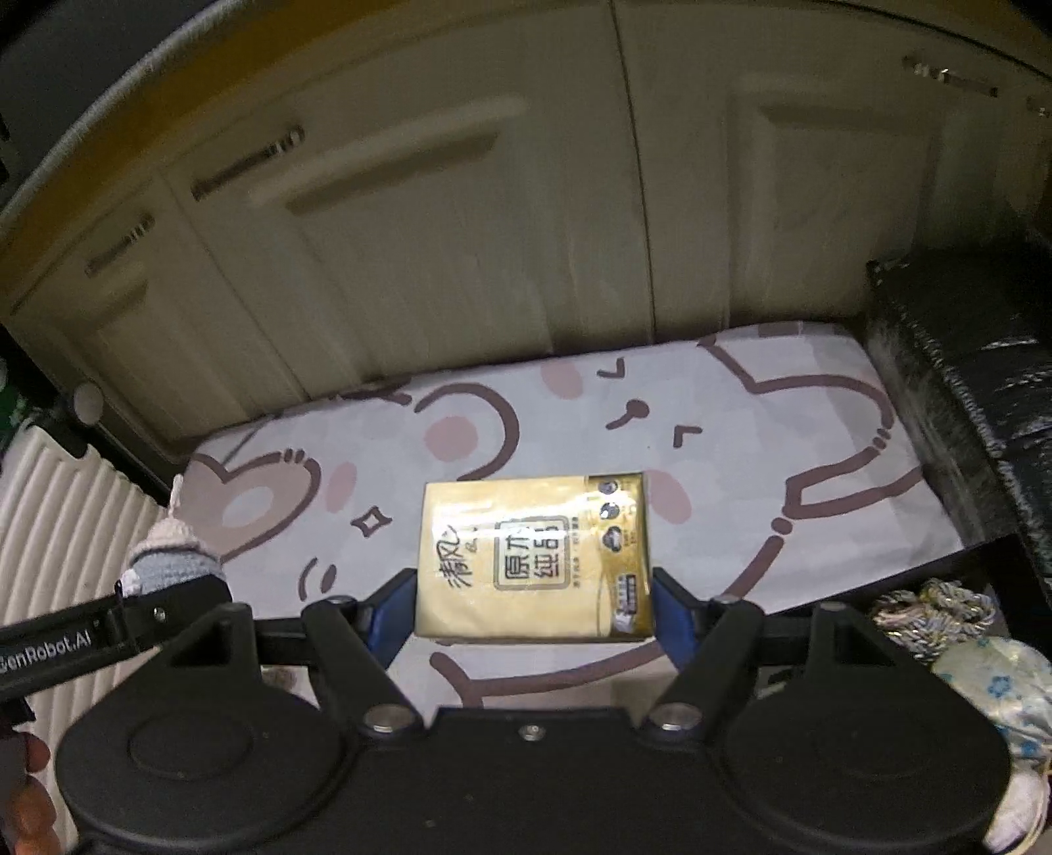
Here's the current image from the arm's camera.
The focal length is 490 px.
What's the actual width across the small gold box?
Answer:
About 0.065 m.
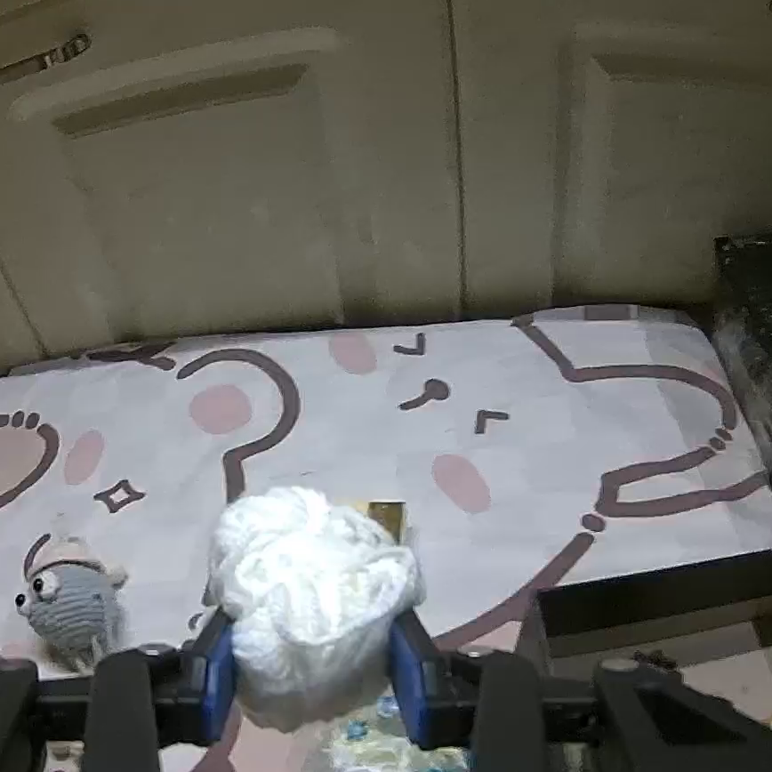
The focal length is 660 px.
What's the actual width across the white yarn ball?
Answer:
About 0.039 m.
